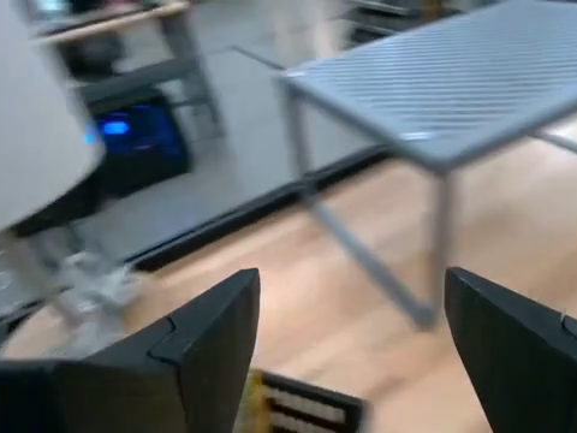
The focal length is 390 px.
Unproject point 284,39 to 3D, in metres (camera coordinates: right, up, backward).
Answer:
(-0.038, 1.942, -4.282)

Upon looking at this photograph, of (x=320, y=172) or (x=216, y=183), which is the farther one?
(x=216, y=183)

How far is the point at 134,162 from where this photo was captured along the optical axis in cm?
235.8

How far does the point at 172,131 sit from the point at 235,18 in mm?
2662

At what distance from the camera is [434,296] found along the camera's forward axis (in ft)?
0.951

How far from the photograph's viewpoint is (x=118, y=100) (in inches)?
87.28

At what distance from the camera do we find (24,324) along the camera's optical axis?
35.1 cm

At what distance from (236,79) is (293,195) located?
358.7cm

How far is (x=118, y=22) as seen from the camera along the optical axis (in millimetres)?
2558

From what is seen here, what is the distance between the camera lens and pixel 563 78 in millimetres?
254

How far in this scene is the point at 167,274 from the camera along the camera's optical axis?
0.412 m

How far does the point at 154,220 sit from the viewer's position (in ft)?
6.752

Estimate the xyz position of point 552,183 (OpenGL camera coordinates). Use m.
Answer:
(0.292, 0.037, -0.406)

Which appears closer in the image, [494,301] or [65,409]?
[65,409]

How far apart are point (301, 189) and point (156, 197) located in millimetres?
1929

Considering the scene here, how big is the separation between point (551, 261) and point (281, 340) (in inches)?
9.62

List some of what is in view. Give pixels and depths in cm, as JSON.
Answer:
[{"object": "grey stand", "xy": [497, 83], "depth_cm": 26.9}]

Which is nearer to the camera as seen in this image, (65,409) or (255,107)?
(65,409)
